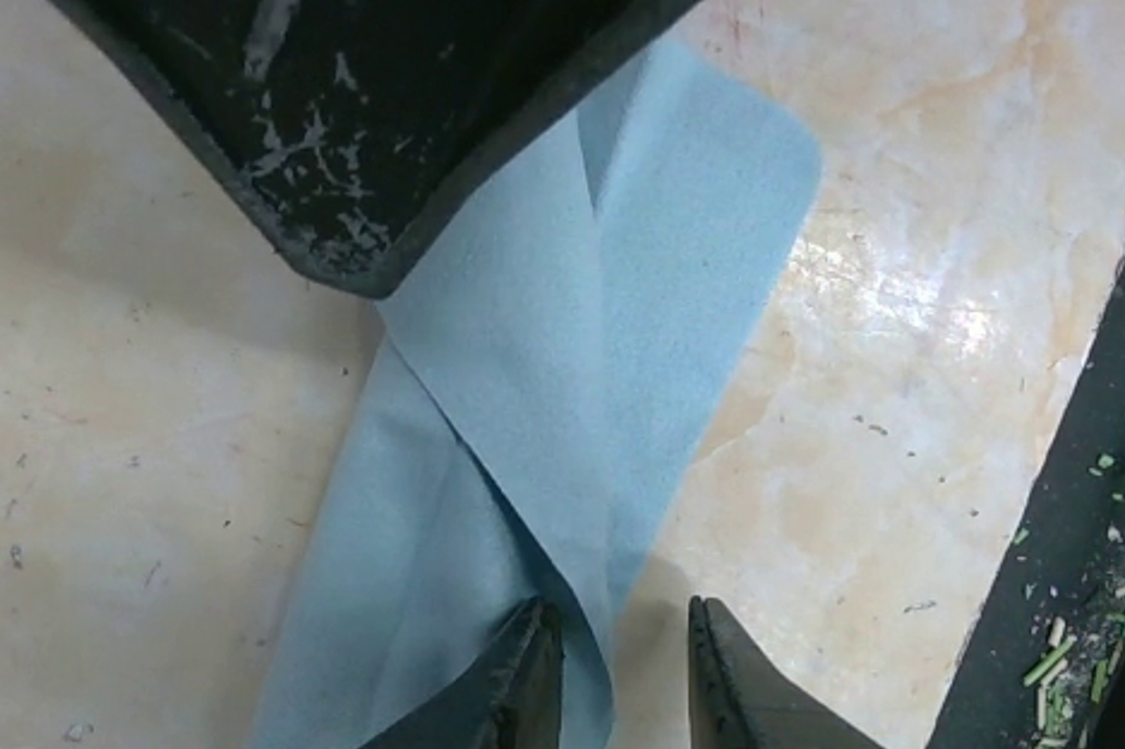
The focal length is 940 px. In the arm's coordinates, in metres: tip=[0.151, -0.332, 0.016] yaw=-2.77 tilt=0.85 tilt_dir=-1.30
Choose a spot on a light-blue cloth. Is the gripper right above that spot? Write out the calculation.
Light-blue cloth: at (567, 334)
Spot straight below the gripper: (624, 622)
Gap right in the picture ≈ -0.009 m
Gap up in the picture ≈ 0.044 m
Picture right, in the arm's axes = (cos(yaw), sin(yaw)) = (cos(-2.77), sin(-2.77)) = (-0.932, -0.363)
Picture up, in the arm's axes = (-sin(yaw), cos(yaw)) = (0.363, -0.932)
Move = gap right * picture right + gap up * picture up = -0.009 * (-0.932, -0.363) + 0.044 * (0.363, -0.932) = (0.024, -0.038) m
Goal = tip + move = (0.151, -0.332) + (0.024, -0.038) = (0.175, -0.370) m
Distance to move = sqrt(0.024^2 + (-0.038)^2) = 0.045 m
Lined up (within 0.02 m)? 0.045 >= 0.02, so no
